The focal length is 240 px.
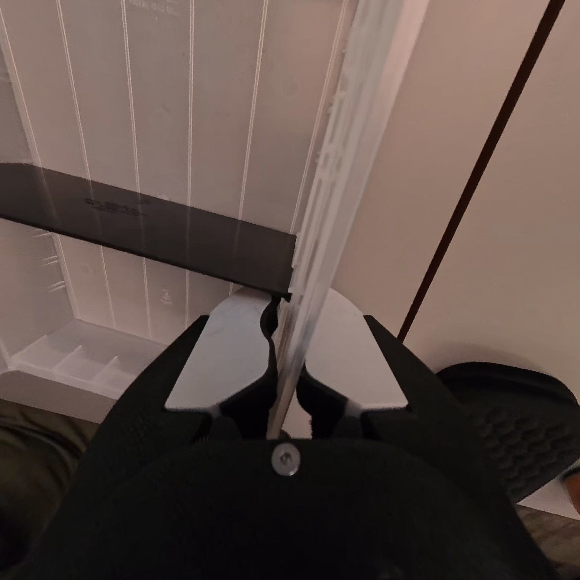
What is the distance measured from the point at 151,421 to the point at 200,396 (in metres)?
0.01

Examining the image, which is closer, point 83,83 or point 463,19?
point 463,19

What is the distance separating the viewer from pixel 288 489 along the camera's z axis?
0.05 m

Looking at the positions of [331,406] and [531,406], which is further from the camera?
[531,406]

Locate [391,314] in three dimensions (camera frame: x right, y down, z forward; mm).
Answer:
(72, 17, 174)

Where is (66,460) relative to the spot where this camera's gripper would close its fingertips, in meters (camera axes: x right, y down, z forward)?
(-0.405, 0.317, 0.297)

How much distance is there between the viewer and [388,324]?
17.8cm

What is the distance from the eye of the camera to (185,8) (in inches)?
4.54

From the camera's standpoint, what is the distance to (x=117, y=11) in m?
0.12

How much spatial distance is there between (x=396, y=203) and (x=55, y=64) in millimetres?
205

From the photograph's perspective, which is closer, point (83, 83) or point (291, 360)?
point (291, 360)

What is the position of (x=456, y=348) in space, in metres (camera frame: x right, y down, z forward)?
(0.132, 0.047, 0.193)

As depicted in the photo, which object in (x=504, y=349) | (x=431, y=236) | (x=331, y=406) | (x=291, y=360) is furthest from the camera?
(x=504, y=349)

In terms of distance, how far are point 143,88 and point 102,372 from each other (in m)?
0.20

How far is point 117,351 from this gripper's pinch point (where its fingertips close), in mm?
178

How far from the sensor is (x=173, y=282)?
191mm

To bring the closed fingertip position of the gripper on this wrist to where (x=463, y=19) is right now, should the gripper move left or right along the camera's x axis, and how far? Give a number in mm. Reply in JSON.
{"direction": "right", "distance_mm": 75}

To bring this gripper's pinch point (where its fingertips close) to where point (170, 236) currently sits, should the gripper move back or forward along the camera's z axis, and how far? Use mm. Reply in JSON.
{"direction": "back", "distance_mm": 26}

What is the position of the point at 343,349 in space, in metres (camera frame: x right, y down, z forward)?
(0.018, 0.020, 0.081)

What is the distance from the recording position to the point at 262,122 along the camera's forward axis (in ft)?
0.43

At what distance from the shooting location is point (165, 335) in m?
0.22

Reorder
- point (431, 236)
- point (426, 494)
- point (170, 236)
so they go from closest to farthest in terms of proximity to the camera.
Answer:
point (426, 494) < point (170, 236) < point (431, 236)

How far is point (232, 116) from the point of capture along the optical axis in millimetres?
133

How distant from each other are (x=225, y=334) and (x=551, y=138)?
0.18 m

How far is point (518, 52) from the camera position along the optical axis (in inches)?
4.15

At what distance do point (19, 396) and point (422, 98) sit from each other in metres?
0.51

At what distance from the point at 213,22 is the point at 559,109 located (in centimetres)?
17.2
